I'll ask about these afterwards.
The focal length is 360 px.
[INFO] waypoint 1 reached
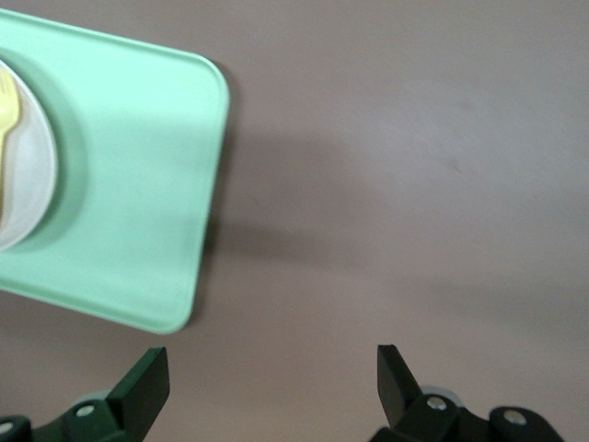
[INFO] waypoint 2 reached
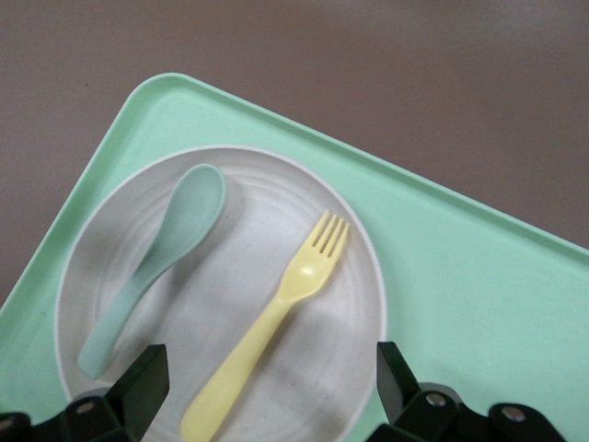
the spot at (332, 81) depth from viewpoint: 256 millimeters
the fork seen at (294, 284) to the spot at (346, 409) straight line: 73 millimeters
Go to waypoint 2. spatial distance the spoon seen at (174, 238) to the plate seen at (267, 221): 59 millimeters
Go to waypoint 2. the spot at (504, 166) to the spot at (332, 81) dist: 129 millimeters
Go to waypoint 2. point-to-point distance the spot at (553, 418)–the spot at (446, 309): 77 millimeters
